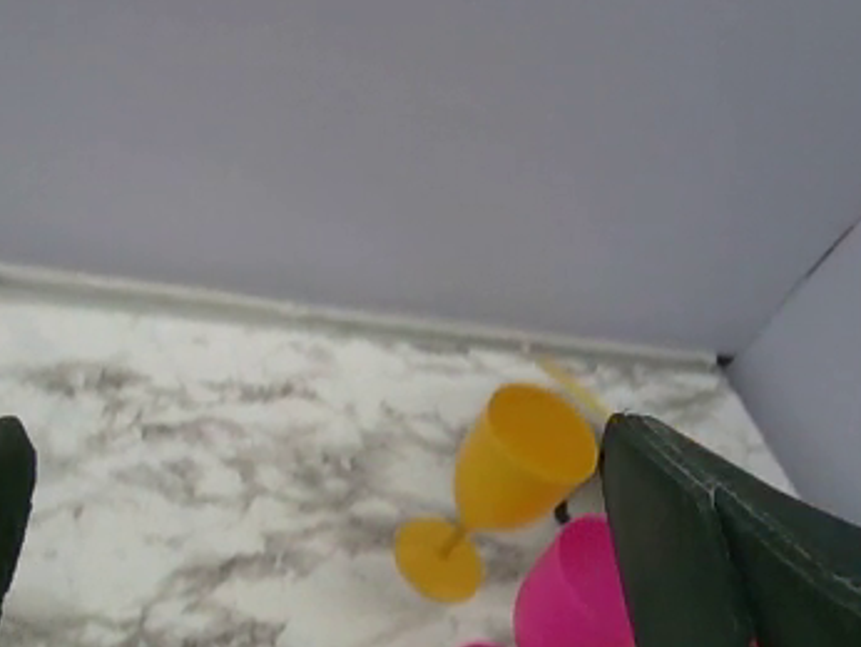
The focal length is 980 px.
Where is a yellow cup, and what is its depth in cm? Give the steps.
Pixel: (508, 471)
Edge pixels: (459, 517), (571, 405)
Apparent span = sqrt((571 - 459)^2 + (517 - 405)^2) = 158 px
True span: about 11.2 cm
Distance from the camera = focal length * true span / apparent span = 980 * 11.2 / 158 = 69.5 cm
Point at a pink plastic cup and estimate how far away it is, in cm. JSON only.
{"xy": [568, 620], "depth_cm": 57.2}
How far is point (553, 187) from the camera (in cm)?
88.6
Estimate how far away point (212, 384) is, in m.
0.797
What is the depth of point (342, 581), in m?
0.713
